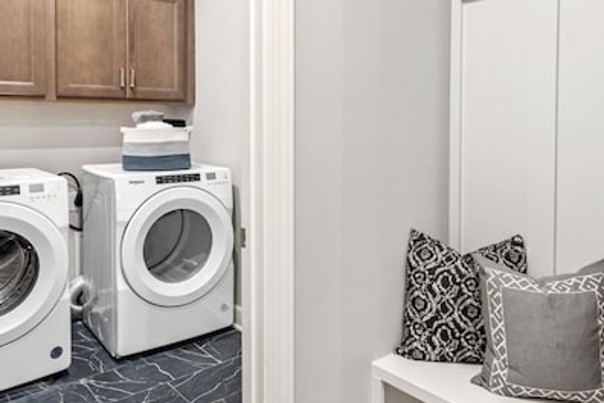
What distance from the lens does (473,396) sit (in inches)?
61.6

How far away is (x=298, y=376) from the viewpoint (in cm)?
160

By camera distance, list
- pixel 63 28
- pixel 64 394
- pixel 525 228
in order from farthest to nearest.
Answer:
pixel 63 28 > pixel 64 394 > pixel 525 228

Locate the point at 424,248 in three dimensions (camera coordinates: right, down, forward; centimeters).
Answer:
(41, 15, 186)

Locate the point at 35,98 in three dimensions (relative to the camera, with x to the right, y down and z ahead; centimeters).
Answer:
(-145, -56, 319)

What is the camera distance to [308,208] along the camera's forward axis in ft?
5.26

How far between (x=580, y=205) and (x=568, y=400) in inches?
22.8

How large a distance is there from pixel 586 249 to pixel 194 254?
2.25 metres

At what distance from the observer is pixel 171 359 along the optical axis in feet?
10.1

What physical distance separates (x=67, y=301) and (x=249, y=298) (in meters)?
1.67

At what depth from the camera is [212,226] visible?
3.29 m

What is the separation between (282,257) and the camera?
5.05 feet

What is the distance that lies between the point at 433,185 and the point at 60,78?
7.42 feet

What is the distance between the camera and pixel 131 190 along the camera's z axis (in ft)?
9.64

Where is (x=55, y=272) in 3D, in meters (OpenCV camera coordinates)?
(-1.17, 0.34, 2.75)

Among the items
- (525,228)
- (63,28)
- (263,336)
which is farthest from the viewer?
(63,28)

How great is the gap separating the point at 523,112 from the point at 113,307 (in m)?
2.25

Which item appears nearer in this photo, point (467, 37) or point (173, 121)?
point (467, 37)

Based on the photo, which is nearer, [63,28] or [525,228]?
[525,228]

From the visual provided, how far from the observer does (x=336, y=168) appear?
65.7 inches

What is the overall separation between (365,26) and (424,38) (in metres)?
0.30

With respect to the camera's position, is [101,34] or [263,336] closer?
[263,336]

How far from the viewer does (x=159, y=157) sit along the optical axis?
124 inches
